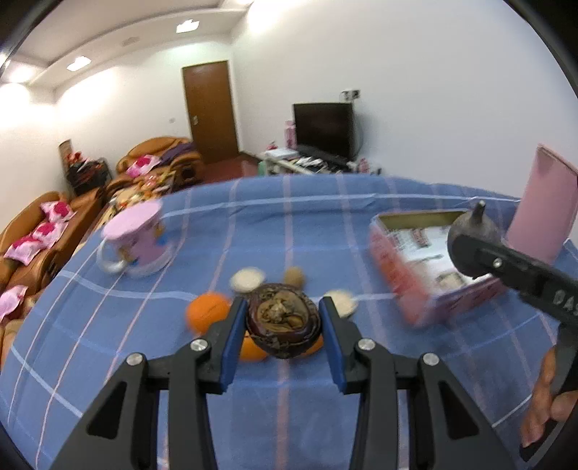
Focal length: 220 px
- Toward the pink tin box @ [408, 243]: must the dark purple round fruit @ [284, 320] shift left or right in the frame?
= right
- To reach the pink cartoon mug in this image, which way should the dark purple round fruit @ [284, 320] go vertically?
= up
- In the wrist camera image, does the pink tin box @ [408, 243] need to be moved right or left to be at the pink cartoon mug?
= left
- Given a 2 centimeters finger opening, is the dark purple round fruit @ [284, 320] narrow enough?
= no
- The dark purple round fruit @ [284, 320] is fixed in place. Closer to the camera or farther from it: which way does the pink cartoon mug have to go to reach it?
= closer
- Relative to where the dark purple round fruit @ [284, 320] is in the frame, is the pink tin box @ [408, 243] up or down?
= up
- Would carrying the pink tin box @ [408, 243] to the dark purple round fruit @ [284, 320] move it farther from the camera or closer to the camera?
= closer
